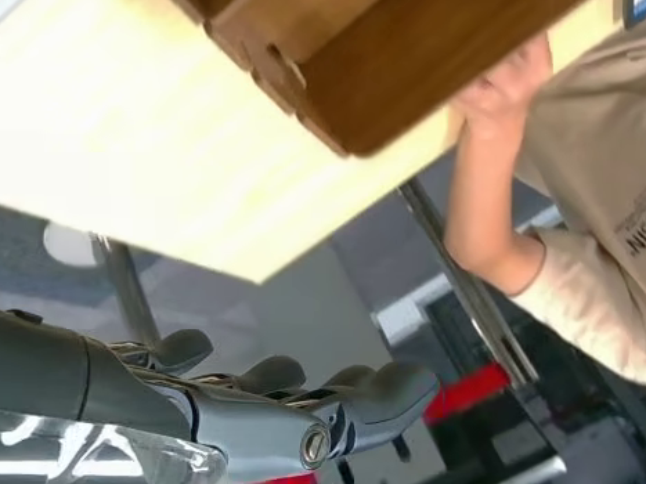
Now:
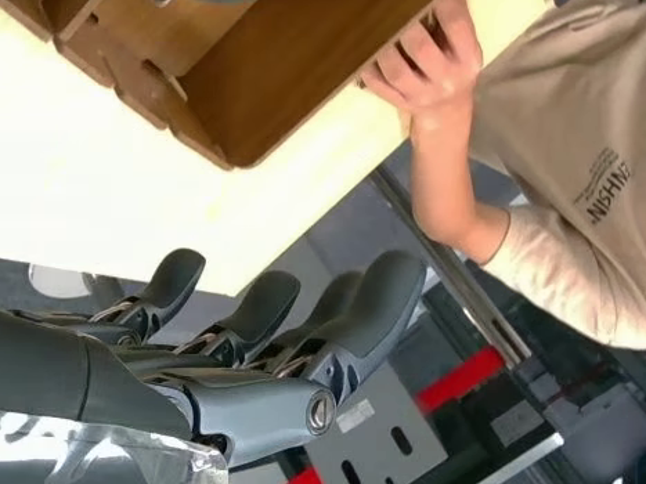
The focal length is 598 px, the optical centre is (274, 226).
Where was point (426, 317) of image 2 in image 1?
[428, 328]
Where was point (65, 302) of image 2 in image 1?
[74, 270]
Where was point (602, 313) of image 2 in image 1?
[633, 349]
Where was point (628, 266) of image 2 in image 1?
out of view
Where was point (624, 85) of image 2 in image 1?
out of view
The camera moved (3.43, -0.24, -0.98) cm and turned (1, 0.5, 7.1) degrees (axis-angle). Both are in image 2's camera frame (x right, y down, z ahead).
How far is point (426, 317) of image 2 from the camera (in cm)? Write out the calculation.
Match in image 1: (428, 328)
Lens distortion: small
Without the rotation = (428, 328) rotated by (-1, -0.5, -7.1) degrees = (435, 319)
Parallax in x = 435 − 426 = 9 px, too small to triangulate
Depth by eye ≈ 367.8 cm
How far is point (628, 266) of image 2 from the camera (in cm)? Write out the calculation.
Match in image 1: out of view, so can't triangulate
Depth by eye ≈ 71.3 cm
